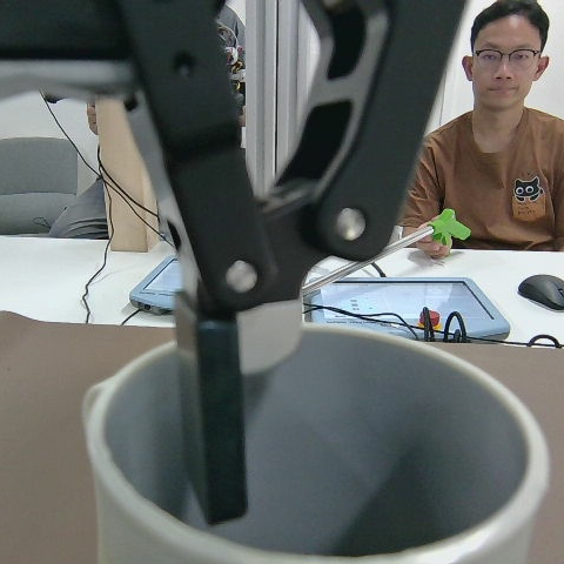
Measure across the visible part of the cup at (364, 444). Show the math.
True span ≈ 8.7 cm
Edges: (87, 444), (544, 444)
Span in pixels = 544 - 87 = 457 px
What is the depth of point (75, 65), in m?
0.087
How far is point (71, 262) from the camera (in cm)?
123.4
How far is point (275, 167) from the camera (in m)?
0.556
